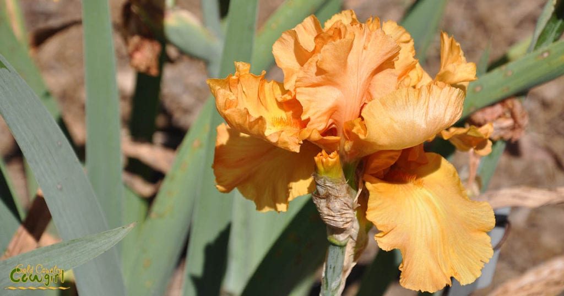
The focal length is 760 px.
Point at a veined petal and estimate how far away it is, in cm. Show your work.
Location: (430, 224)
Endpoints: (390, 170), (473, 280)
Size in the image = sqrt((473 - 390)^2 + (280 - 170)^2) = 138 px
True size ≈ 6.4 cm
Distance = focal length * true size / size in the image = 760 * 6.4 / 138 = 35.2 cm
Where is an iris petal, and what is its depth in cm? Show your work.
Location: (405, 118)
Endpoints: (348, 140), (464, 96)
Size in the image = sqrt((464 - 348)^2 + (140 - 96)^2) = 124 px
True size ≈ 5.4 cm
Distance = focal length * true size / size in the image = 760 * 5.4 / 124 = 33.1 cm
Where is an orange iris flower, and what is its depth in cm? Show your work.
Location: (361, 125)
Endpoints: (237, 64), (492, 251)
Size in the image = sqrt((492 - 237)^2 + (251 - 64)^2) = 316 px
True size ≈ 14.7 cm
Distance = focal length * true size / size in the image = 760 * 14.7 / 316 = 35.4 cm
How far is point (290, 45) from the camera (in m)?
0.36
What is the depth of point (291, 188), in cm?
38.7
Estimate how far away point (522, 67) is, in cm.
42.9
